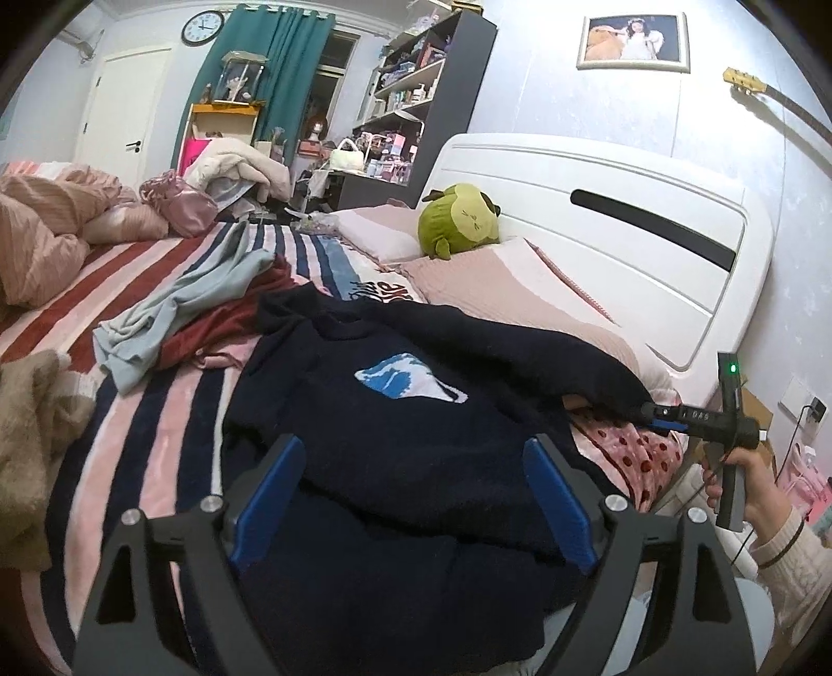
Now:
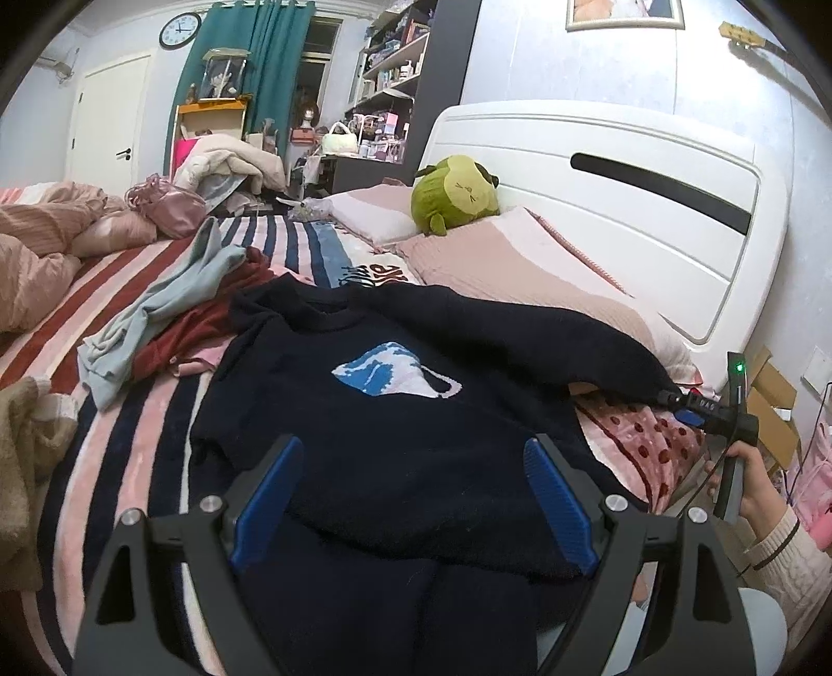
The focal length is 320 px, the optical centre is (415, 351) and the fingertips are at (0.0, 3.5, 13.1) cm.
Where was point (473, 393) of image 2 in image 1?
[477, 402]
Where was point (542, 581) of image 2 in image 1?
[548, 562]
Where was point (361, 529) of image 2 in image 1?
[394, 507]
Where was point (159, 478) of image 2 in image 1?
[188, 461]
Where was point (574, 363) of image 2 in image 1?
[569, 380]
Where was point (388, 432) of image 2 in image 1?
[411, 428]
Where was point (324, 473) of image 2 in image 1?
[358, 460]
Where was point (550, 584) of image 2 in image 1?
[555, 565]
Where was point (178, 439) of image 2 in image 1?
[207, 426]
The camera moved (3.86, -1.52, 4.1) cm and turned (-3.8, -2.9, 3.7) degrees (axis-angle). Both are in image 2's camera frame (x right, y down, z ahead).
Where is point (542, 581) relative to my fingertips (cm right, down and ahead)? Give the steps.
Match in image 1: (548, 562)
Lens distortion: too large to triangulate
Depth by eye ≈ 17.8 cm
Right of the camera ≈ 9.4 cm
Down from the camera ≈ 17.1 cm
Offset = (right, down, depth) - fingertips = (9.4, 17.1, 17.8) - (0.0, 3.5, 13.1) = (9.4, 13.6, 4.7) cm
Between the fingers? no
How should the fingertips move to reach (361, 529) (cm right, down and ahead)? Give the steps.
Match in image 1: (394, 507)
Lens distortion: too large to triangulate
Depth by eye ≈ 18.1 cm
Right of the camera ≈ -3.5 cm
Down from the camera ≈ 11.5 cm
Offset = (right, down, depth) - fingertips = (-3.5, 11.5, 18.1) - (0.0, 3.5, 13.1) = (-3.5, 8.0, 5.0) cm
Between the fingers? no
